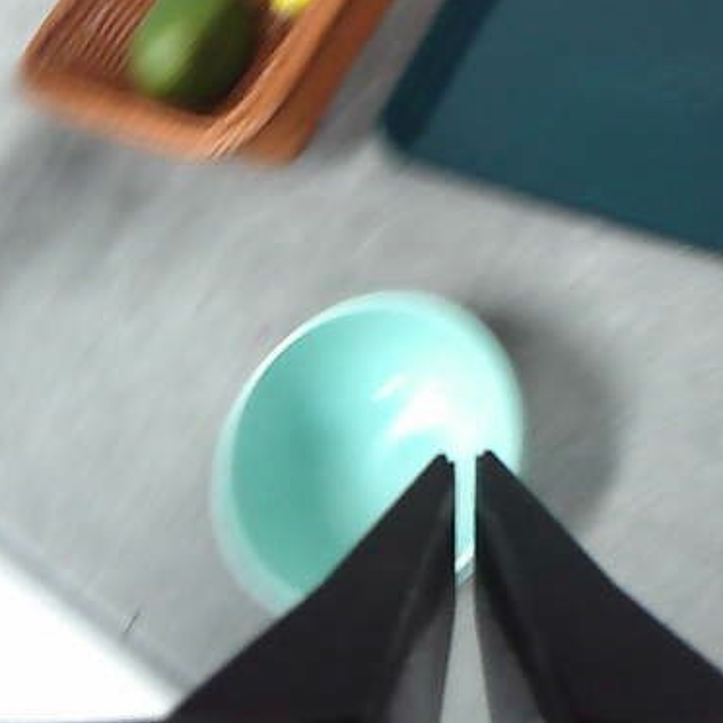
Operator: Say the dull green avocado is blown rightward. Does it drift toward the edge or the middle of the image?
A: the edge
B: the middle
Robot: B
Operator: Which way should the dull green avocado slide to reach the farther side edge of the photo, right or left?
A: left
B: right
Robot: B
